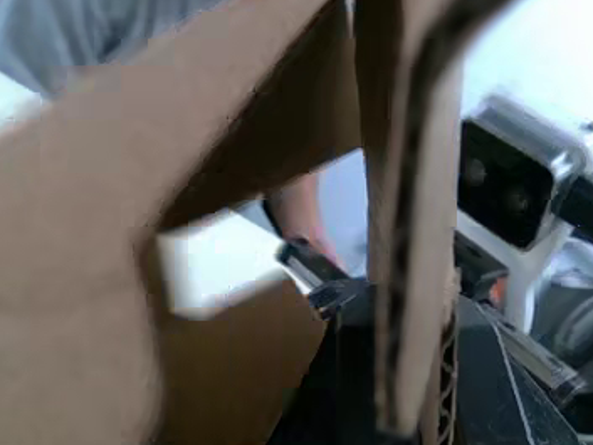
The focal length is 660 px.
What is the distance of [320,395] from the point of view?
7.0 centimetres

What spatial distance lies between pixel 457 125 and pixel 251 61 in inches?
1.00

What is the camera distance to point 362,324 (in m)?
0.077

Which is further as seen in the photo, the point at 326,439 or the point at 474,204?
the point at 474,204

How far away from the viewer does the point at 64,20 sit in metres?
0.789

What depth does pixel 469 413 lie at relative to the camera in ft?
0.212

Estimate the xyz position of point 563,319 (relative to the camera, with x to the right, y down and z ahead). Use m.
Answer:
(0.124, 0.045, 0.297)

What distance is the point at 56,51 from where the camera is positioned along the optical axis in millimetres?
790

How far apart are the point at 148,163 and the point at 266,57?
0.62 inches

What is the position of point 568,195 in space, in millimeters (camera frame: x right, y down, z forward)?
(89, -9, 211)

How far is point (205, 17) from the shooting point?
69 mm

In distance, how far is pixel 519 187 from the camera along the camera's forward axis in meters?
0.215

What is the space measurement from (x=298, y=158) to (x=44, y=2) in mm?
773

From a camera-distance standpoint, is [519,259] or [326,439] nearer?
[326,439]

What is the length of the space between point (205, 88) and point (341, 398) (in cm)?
3.4

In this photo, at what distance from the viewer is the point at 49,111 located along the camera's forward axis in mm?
68

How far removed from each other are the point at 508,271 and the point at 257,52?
18.5 cm

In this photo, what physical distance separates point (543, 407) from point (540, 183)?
5.99 inches

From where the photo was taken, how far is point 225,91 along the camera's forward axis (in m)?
0.065

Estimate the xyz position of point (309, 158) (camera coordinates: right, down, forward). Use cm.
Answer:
(0.3, -1.1, 11.7)
